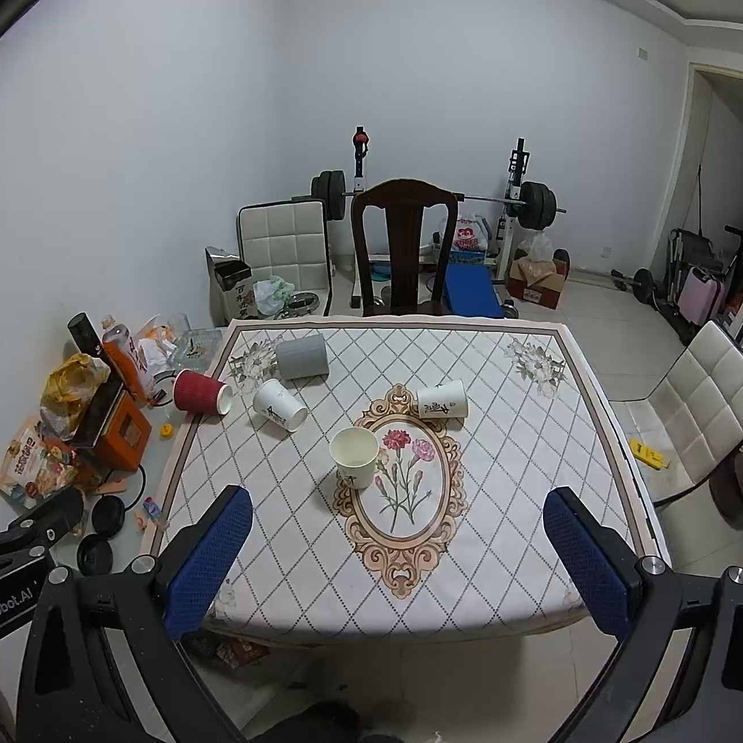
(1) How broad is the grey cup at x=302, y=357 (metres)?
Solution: 0.107 m
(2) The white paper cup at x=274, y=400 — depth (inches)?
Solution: 24.4 in
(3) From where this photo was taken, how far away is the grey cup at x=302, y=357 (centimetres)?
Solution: 69.4 cm
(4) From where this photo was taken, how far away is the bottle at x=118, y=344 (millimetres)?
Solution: 566 mm
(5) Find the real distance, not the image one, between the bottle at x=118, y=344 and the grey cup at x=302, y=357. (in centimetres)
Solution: 41.5 cm
